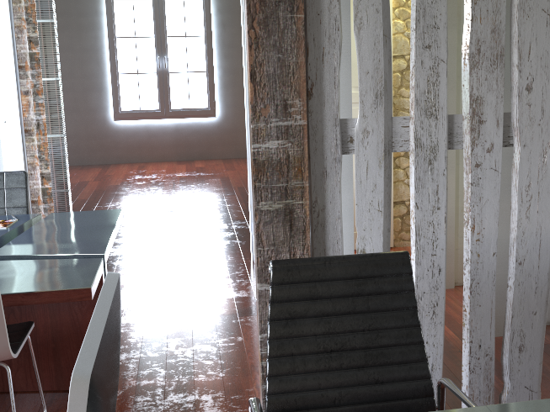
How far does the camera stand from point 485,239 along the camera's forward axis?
2.56 m

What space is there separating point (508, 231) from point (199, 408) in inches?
75.6

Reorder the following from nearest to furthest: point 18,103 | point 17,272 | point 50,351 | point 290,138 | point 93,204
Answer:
point 290,138 → point 17,272 → point 50,351 → point 18,103 → point 93,204

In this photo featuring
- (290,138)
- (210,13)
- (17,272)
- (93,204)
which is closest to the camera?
(290,138)

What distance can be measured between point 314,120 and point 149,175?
8.49 meters

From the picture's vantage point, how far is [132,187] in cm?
966

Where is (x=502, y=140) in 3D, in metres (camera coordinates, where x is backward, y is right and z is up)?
(-2.49, 0.77, 0.22)

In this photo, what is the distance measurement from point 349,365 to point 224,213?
576 centimetres

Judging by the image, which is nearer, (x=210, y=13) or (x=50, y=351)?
(x=50, y=351)

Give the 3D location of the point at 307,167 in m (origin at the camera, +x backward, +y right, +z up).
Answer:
(-2.39, 0.11, 0.12)

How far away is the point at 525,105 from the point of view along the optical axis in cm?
248

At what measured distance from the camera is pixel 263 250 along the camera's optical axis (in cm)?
242

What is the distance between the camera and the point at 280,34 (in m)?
2.30

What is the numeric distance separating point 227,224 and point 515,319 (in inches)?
194

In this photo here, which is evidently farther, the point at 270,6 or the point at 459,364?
the point at 459,364

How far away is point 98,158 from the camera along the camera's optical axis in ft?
39.2

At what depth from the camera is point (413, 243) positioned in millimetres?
2535

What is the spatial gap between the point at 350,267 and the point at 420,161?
1.74 feet

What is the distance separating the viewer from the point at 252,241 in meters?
5.96

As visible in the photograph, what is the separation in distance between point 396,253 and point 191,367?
2.09 metres

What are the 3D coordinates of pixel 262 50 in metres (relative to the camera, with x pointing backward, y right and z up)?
(-2.30, -0.04, 0.48)

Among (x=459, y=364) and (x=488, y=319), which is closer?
(x=488, y=319)

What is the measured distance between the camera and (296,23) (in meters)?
2.30
